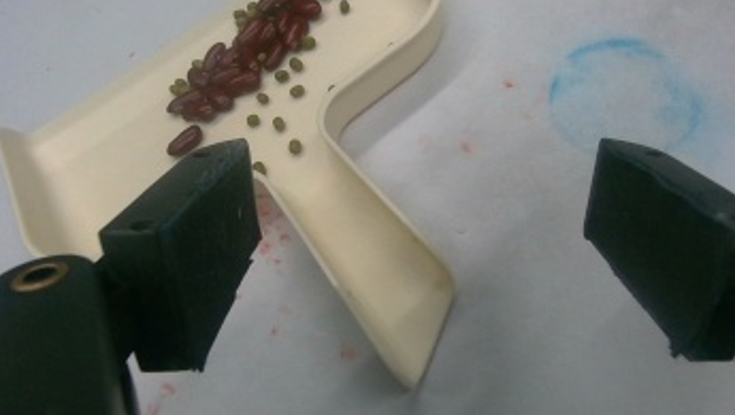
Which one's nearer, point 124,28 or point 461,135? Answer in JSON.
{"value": "point 461,135"}
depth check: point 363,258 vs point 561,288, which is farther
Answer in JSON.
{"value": "point 363,258"}
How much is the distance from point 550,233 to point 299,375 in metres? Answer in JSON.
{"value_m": 0.085}
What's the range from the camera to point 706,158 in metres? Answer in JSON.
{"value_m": 0.130}
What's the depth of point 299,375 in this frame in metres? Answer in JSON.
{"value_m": 0.136}
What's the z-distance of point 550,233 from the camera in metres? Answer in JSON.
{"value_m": 0.134}
